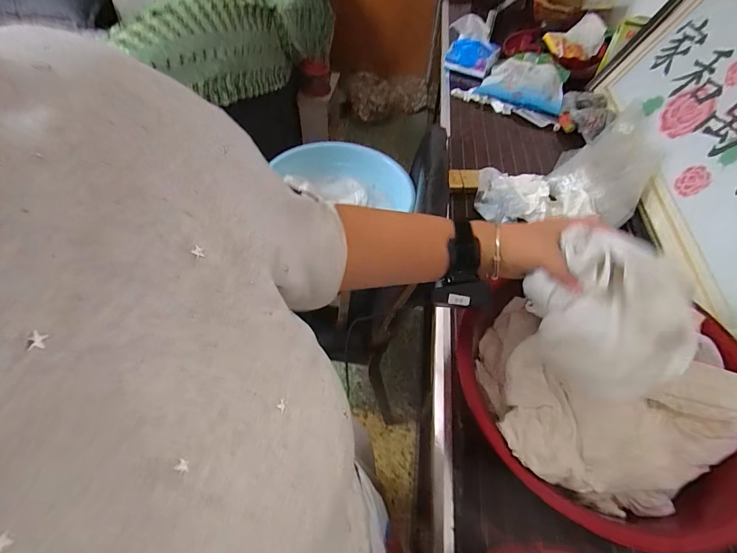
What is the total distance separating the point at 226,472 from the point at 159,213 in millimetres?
119

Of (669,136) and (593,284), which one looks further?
(669,136)

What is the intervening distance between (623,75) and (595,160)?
348mm

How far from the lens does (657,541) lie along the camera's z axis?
1.226ft

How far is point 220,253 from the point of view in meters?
0.188

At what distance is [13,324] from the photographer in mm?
128

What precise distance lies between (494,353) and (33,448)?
52.5cm

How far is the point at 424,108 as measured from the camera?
106.62 inches

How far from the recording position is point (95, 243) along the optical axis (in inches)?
5.78

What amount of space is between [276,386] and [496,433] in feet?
1.090

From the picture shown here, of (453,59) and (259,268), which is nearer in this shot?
(259,268)

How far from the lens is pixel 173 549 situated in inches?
5.82

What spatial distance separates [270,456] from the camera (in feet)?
0.591

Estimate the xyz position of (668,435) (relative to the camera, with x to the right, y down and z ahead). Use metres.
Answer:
(0.354, 0.188, 0.448)

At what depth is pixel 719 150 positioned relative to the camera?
2.228ft

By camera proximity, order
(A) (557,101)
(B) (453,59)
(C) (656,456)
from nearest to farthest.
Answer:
(C) (656,456)
(A) (557,101)
(B) (453,59)

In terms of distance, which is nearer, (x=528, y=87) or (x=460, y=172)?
(x=460, y=172)

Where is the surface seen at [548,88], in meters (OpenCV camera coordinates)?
(0.493, -0.515, 1.031)

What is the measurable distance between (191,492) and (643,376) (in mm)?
392

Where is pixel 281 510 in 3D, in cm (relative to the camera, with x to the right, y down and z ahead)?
(-4.2, 11.3, 18.0)

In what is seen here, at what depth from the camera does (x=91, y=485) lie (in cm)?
13.6

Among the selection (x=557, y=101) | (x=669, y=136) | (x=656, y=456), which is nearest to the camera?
(x=656, y=456)

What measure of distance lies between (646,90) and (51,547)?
1.162 meters
